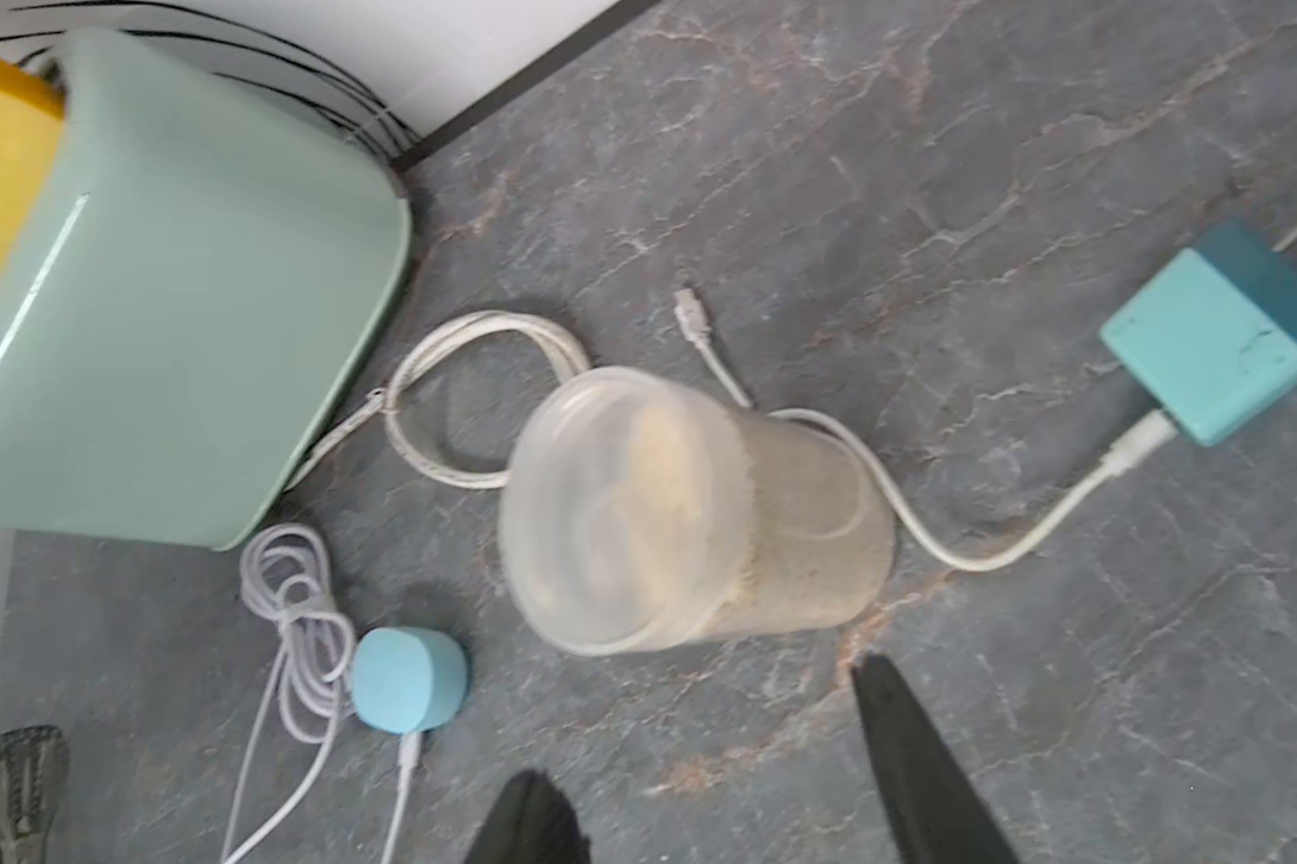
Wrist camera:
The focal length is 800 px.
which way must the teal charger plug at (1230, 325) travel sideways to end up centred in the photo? left
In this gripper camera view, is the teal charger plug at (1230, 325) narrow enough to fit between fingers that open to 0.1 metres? yes
